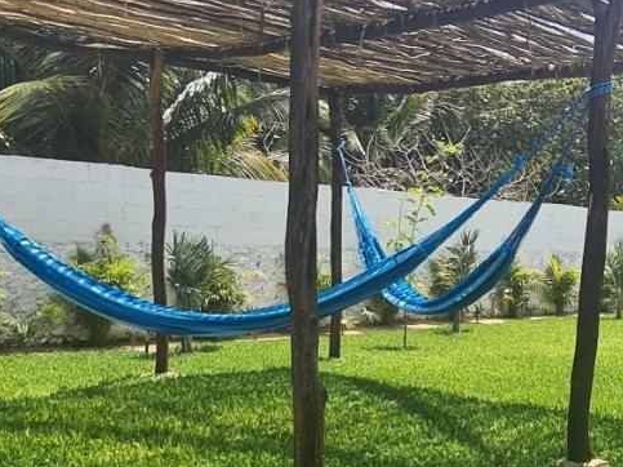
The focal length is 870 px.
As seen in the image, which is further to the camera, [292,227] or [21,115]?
[21,115]

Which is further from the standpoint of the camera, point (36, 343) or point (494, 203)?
point (494, 203)

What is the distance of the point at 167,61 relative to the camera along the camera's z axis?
485cm

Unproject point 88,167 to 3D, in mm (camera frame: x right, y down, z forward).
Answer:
(-1618, -490, 6263)

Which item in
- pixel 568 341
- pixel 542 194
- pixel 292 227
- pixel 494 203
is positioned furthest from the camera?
pixel 494 203

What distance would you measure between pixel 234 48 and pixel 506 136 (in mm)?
9883

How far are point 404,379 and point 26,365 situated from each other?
214 centimetres

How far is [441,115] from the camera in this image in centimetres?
1296

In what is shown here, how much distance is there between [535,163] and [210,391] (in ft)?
30.3

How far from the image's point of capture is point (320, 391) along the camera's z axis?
2219 mm

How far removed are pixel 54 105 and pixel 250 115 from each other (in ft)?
6.78

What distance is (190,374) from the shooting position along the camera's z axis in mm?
4730

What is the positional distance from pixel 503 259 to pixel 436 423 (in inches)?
29.1

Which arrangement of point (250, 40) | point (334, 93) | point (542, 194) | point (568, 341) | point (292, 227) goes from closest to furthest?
point (292, 227)
point (542, 194)
point (250, 40)
point (334, 93)
point (568, 341)

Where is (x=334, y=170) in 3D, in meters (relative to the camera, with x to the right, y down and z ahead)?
(0.11, -0.36, 5.36)

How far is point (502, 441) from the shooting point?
3511 mm

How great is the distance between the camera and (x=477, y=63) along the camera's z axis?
5.13m

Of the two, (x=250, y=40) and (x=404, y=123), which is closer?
(x=250, y=40)

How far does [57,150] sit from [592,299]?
5.88m

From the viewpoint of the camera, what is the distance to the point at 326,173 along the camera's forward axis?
30.4ft

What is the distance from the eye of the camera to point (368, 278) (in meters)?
3.36

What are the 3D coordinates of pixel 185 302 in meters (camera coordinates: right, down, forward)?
(-0.94, 0.51, 6.43)

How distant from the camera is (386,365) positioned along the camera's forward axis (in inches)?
214
